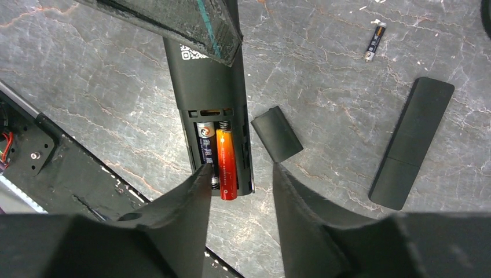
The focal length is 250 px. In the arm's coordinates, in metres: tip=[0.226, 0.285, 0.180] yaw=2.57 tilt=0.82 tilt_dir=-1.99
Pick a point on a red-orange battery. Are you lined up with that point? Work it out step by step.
Red-orange battery: at (227, 167)
Going straight down, the gripper lands at: (242, 167)
Offset right in the picture ~ -0.008 m
Offset up in the picture ~ 0.001 m
Picture right, in the arm's axes = (cos(yaw), sin(yaw)) = (cos(2.57), sin(2.57)) = (-0.841, 0.541)
Picture up, in the arm's axes = (-sin(yaw), cos(yaw)) = (-0.541, -0.841)
Move = offset right * picture right + offset up * picture up = -0.008 * (-0.841, 0.541) + 0.001 * (-0.541, -0.841) = (0.006, -0.005) m
Goal = tip + move = (0.226, 0.285) + (0.006, -0.005) = (0.232, 0.280) m
Length of the move = sqrt(0.006**2 + (-0.005)**2) = 0.008 m
Lined up (within 0.02 m)? 0.008 < 0.02, so yes
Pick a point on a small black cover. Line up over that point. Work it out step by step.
Small black cover: at (271, 127)
Going straight down, the gripper lands at: (242, 167)
Offset right in the picture ~ 0.009 m
Offset up in the picture ~ 0.020 m
Picture right, in the arm's axes = (cos(yaw), sin(yaw)) = (cos(2.57), sin(2.57)) = (-0.841, 0.541)
Picture up, in the arm's axes = (-sin(yaw), cos(yaw)) = (-0.541, -0.841)
Move = offset right * picture right + offset up * picture up = 0.009 * (-0.841, 0.541) + 0.020 * (-0.541, -0.841) = (-0.018, -0.012) m
Goal = tip + move = (0.226, 0.285) + (-0.018, -0.012) = (0.208, 0.273) m
Length of the move = sqrt((-0.018)**2 + (-0.012)**2) = 0.022 m
Lined up to begin with (within 0.02 m)? 0.022 >= 0.02, so no
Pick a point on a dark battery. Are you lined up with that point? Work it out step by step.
Dark battery: at (381, 28)
Going straight down, the gripper lands at: (242, 167)
Offset right in the picture ~ 0.129 m
Offset up in the picture ~ 0.130 m
Picture right, in the arm's axes = (cos(yaw), sin(yaw)) = (cos(2.57), sin(2.57)) = (-0.841, 0.541)
Picture up, in the arm's axes = (-sin(yaw), cos(yaw)) = (-0.541, -0.841)
Move = offset right * picture right + offset up * picture up = 0.129 * (-0.841, 0.541) + 0.130 * (-0.541, -0.841) = (-0.179, -0.040) m
Goal = tip + move = (0.226, 0.285) + (-0.179, -0.040) = (0.047, 0.245) m
Length of the move = sqrt((-0.179)**2 + (-0.040)**2) = 0.183 m
Lined up (within 0.02 m)? 0.183 >= 0.02, so no
